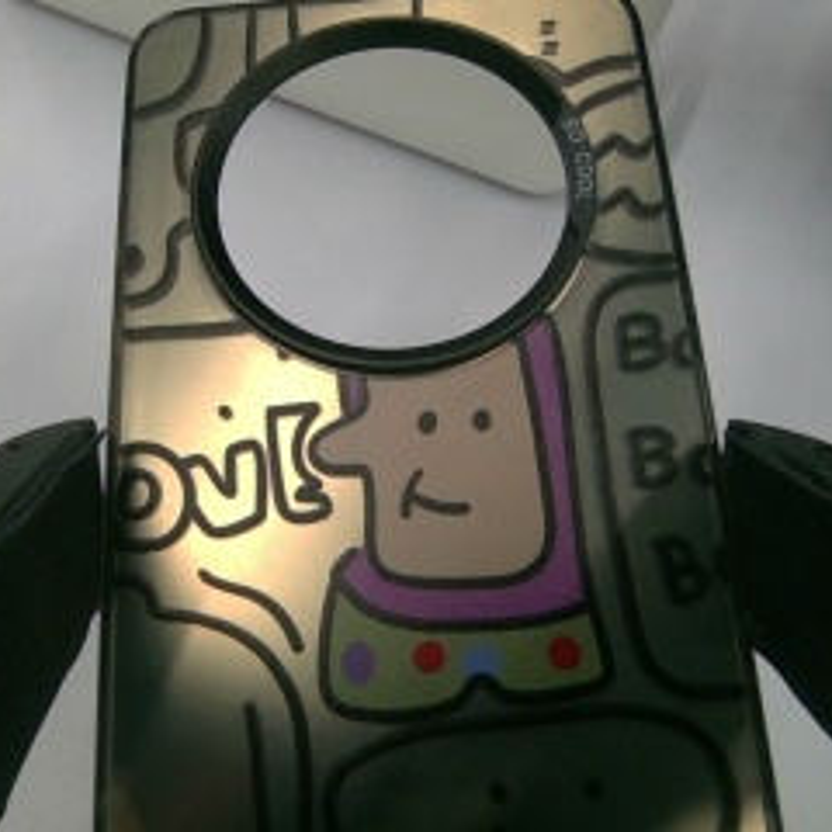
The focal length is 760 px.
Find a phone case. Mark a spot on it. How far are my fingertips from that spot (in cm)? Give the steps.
Where the fingertips would meet: at (390, 466), depth ≈ 11.4 cm
Phone case: at (424, 650), depth ≈ 8.1 cm
Ahead = object depth − fingertip depth = 8.1 − 11.4 = -3.3 cm
Right of the fingertips ≈ 0.1 cm
Down from the fingertips ≈ 1.8 cm
Straight-line distance = √(ahead² + right² + down²) = √((-3.3)² + 0.1² + 1.8²) = 3.8 cm
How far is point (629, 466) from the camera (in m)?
0.085
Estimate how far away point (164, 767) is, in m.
0.080
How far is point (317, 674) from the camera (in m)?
0.081
